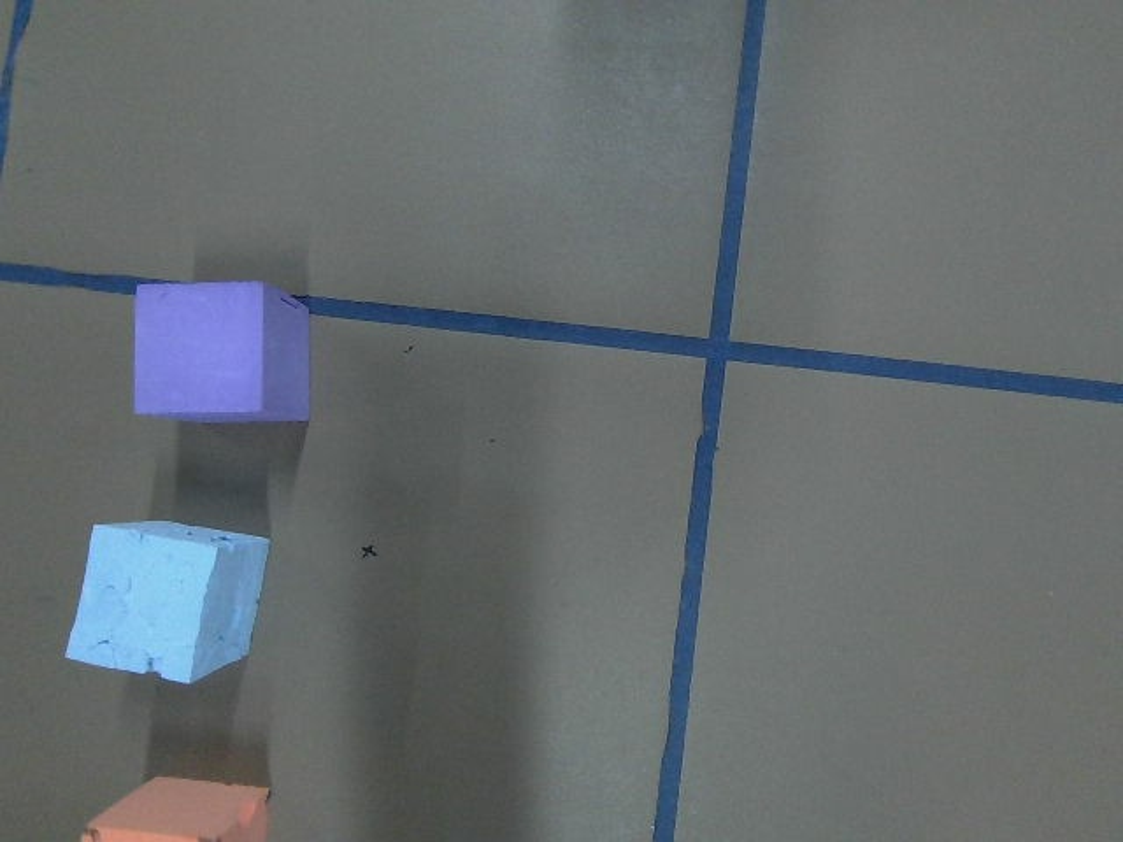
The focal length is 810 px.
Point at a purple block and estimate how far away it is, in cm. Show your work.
Location: (220, 346)
Edges: (135, 351), (307, 351)
Size in the image = 307 - 135 = 172 px
True size ≈ 7.8 cm
Distance from the camera = focal length · true size / size in the image = 810 · 7.8 / 172 = 36.7 cm
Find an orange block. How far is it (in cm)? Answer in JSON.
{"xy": [169, 807], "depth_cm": 37.6}
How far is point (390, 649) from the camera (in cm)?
41.0
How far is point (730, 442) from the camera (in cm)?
41.1
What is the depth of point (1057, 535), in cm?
40.1
